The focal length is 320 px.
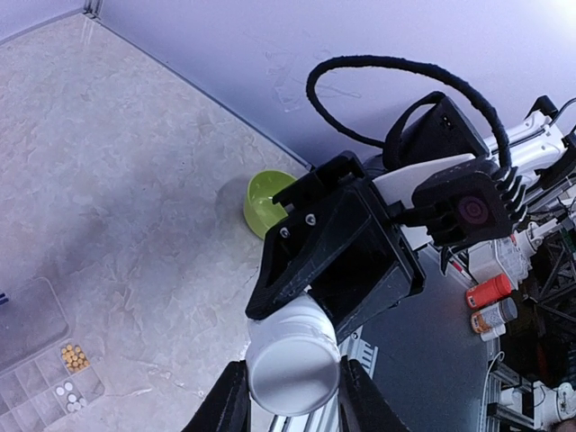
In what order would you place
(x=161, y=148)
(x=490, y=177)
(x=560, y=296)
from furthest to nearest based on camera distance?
(x=560, y=296) → (x=161, y=148) → (x=490, y=177)

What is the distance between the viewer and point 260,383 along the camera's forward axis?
85 mm

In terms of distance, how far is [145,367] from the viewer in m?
0.281

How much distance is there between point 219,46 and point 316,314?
60.0 centimetres

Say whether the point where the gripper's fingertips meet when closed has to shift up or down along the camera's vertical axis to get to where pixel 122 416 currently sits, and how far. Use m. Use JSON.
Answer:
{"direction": "down", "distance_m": 0.146}

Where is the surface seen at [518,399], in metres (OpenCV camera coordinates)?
(0.635, 0.504, 0.613)

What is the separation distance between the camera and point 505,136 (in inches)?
5.00

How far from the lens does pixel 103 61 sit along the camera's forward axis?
0.454 metres

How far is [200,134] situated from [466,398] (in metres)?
0.712

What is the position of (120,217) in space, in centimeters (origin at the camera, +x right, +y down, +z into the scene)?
(-20.5, 0.1, 35.0)

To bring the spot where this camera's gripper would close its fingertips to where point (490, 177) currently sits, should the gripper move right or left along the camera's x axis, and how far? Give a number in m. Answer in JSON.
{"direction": "right", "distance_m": 0.082}

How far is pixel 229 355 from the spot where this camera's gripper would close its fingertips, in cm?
27.6

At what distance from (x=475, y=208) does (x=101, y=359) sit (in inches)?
13.29

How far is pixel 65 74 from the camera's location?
395 mm

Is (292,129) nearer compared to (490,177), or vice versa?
(490,177)

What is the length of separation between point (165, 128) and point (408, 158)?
37.9 centimetres

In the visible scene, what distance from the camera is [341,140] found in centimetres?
62.6

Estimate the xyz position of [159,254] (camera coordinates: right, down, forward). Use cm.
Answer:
(-15.4, 4.5, 35.7)

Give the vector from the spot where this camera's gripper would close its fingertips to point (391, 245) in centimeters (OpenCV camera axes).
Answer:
(5.4, -3.5, 7.3)

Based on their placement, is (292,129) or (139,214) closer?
(139,214)

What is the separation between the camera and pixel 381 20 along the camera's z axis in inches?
17.47

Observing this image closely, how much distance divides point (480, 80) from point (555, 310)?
3.623 m

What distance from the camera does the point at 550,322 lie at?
2.450m

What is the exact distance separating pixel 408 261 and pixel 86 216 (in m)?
0.345

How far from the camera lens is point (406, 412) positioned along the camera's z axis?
415mm

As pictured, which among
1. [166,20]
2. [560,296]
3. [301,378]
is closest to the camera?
[301,378]

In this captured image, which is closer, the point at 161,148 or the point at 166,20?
the point at 161,148
